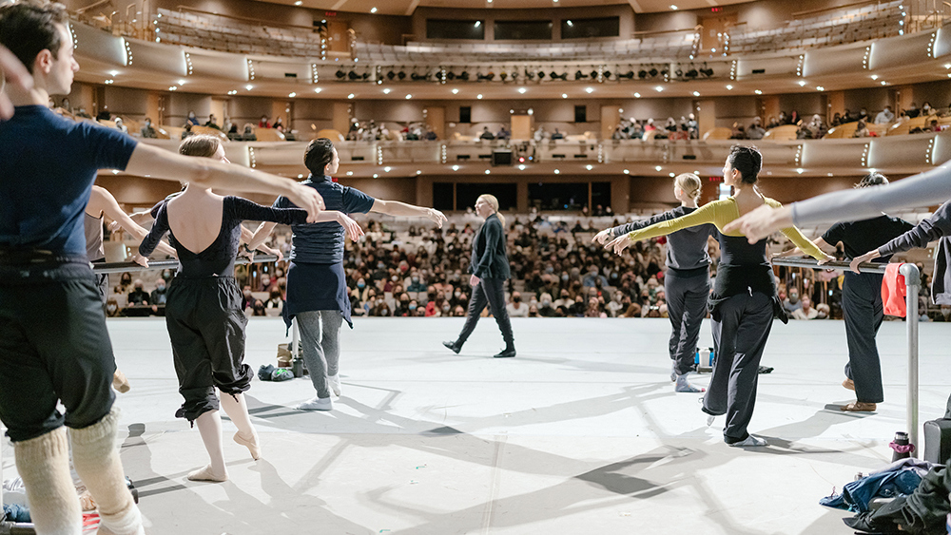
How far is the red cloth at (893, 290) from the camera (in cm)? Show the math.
Endpoints: (893, 262), (894, 315)
Physical size: about 25.0 cm
Size in the image = sqrt((894 - 893)^2 + (315 - 262)^2) = 53 px
Focal length: about 730 px
Distance from the camera = focal length * physical size / size in the image = 730 * 25.0 / 53 = 344.3 cm
